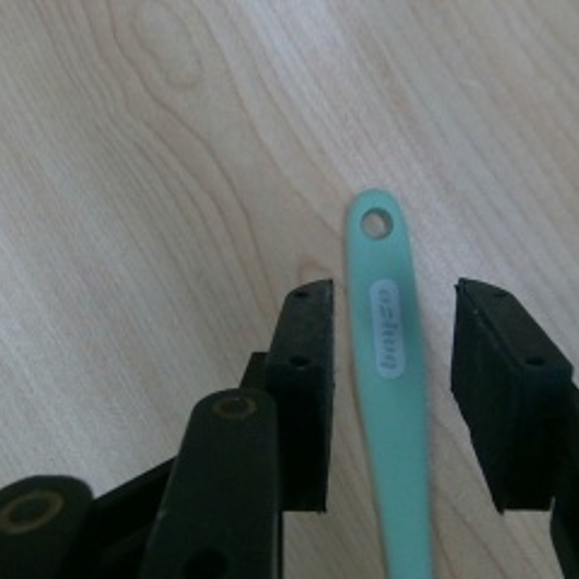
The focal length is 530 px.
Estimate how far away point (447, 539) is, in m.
0.142
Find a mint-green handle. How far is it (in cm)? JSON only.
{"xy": [382, 283], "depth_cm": 13.5}
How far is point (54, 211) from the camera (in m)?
0.132
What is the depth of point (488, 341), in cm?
8.4
